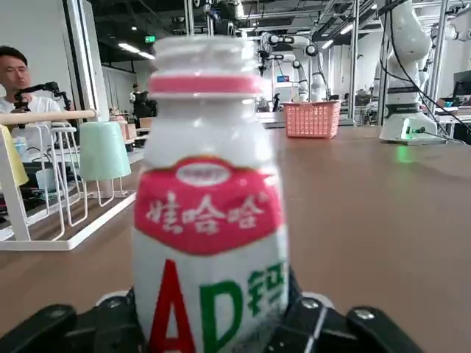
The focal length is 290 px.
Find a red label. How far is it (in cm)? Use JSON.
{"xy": [204, 206], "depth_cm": 7.8}
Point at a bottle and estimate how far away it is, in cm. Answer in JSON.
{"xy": [210, 239], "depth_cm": 7.9}
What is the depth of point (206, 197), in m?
0.078
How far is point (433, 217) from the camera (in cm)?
42.3
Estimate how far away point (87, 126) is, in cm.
41.9
